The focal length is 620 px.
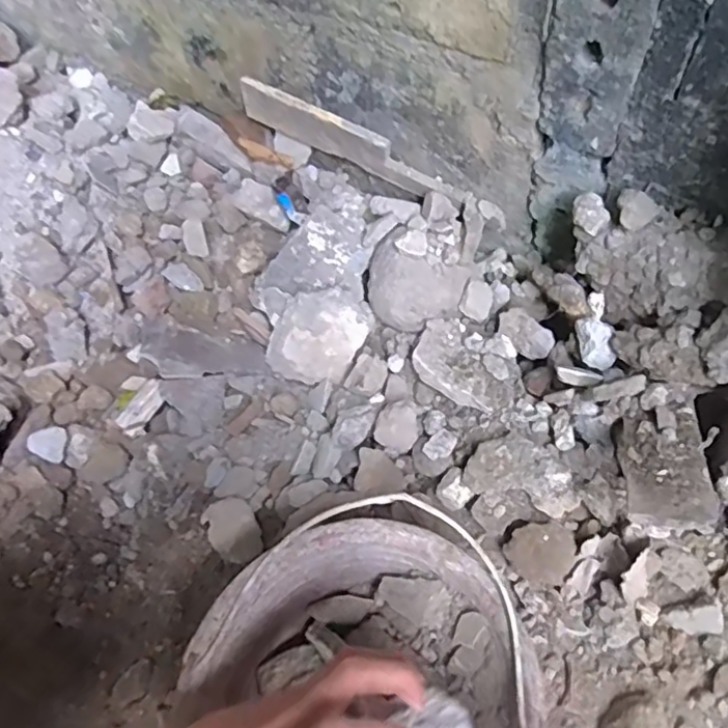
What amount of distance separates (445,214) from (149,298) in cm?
36.9

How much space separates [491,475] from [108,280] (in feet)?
1.626

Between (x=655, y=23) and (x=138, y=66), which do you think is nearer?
(x=655, y=23)

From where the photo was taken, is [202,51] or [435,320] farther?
[202,51]

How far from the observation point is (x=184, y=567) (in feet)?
2.146

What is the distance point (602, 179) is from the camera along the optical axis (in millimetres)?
562

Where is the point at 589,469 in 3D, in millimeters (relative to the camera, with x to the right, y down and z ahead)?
(209, 97, 556)

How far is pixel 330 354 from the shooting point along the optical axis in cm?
68.1

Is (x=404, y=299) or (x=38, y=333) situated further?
(x=38, y=333)

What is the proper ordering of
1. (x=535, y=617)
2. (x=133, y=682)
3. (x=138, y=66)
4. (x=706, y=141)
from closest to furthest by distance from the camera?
(x=706, y=141)
(x=535, y=617)
(x=133, y=682)
(x=138, y=66)

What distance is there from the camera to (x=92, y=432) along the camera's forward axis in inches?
28.72

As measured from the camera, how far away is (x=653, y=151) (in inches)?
20.06

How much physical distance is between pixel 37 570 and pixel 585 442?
550 mm

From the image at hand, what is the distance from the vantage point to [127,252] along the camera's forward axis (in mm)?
753

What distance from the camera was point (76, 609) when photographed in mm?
647

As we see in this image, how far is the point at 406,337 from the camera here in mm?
681

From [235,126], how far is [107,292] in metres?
0.256

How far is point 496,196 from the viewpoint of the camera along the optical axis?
65.9 centimetres

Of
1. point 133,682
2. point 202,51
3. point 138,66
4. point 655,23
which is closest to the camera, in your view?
point 655,23

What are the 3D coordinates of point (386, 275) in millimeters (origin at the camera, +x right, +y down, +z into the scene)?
(26, -94, 662)

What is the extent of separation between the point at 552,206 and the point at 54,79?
71.3cm

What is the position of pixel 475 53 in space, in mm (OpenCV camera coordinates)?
(99, -273, 538)

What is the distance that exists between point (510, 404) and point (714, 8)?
0.366 m
